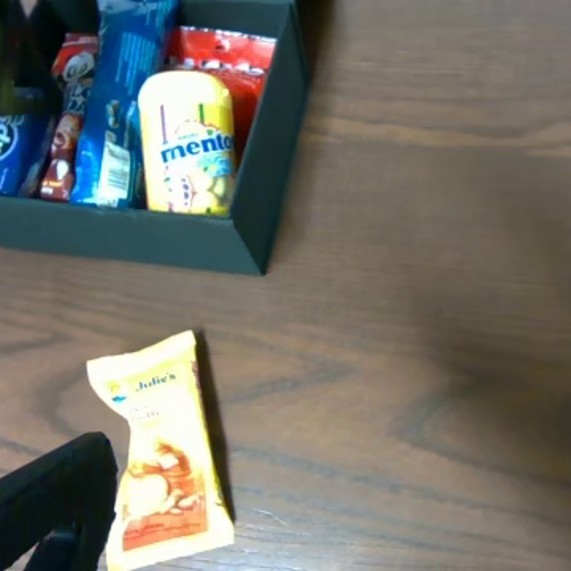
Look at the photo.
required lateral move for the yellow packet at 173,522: left
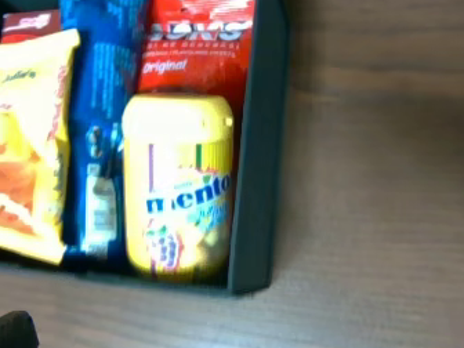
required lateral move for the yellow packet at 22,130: left
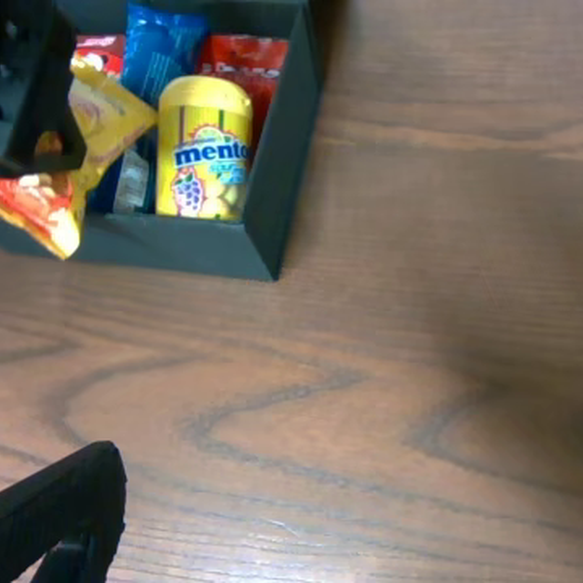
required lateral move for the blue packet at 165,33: left
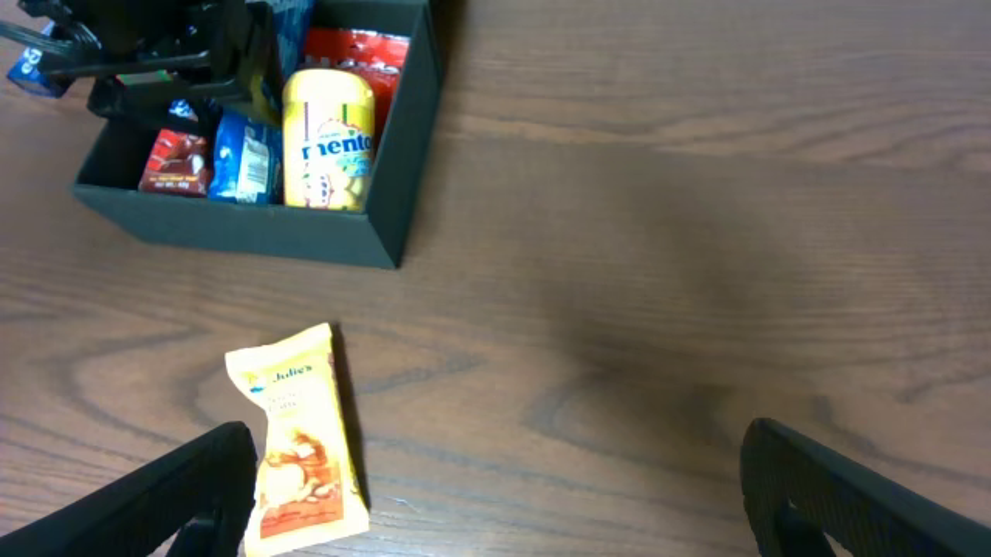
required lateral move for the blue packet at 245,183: left
